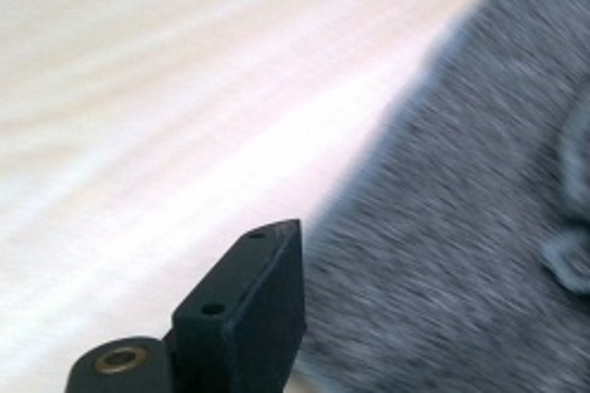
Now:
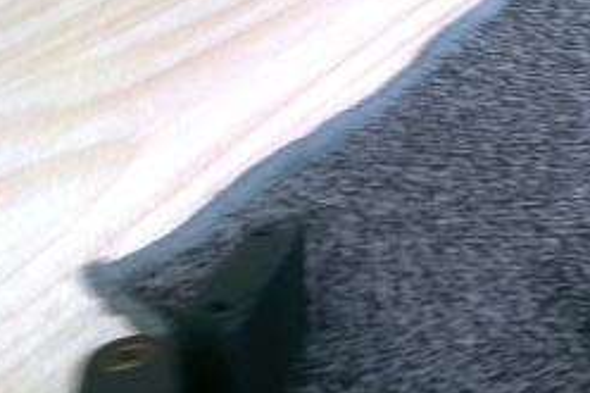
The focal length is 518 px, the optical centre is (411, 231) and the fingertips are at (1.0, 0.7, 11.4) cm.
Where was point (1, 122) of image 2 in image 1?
out of view
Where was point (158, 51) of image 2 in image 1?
[92, 81]
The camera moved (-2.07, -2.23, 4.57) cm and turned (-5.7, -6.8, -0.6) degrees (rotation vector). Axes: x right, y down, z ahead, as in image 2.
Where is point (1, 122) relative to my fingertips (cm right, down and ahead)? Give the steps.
Same point in image 1: out of view, so can't triangulate
Estimated depth ≈ 12.0 cm
Right of the camera = (x - centre x) * depth / focal length = (1 - 411) * 12.0 / 518 = -9.5 cm
Down from the camera = (y - centre y) * depth / focal length = (122 - 231) * 12.0 / 518 = -2.5 cm
Offset = (right, down, depth) - fingertips = (-9.5, -2.5, 12.0) - (1.0, 0.7, 11.4) = (-10.5, -3.2, 0.6) cm
Between the fingers? no
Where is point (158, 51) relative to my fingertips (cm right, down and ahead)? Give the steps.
Same point in image 1: (92, 81)
Lens distortion: small
With the camera's turn undone = (92, 81) rotated by (5.7, 6.8, 0.6) degrees = (164, 32)
Parallax in y = 32 - 51 = -19 px
Pixels from centre = 32 - 231 = -199 px
Depth = (focal length * move down - pixels from centre * move ahead) / parallax = (518 * (-2.23) - (-199) * 4.57) / (-19) = (-1155.14 - (-909.43)) / (-19) = -245.71 / (-19) = 12.9 cm
Right of the camera = (x - centre x) * depth / focal length = (158 - 411) * 12.9 / 518 = -6.3 cm
Down from the camera = (y - centre y) * depth / focal length = (51 - 231) * 12.9 / 518 = -4.5 cm
Offset = (right, down, depth) - fingertips = (-6.3, -4.5, 12.9) - (1.0, 0.7, 11.4) = (-7.3, -5.2, 1.5) cm
Between the fingers? no
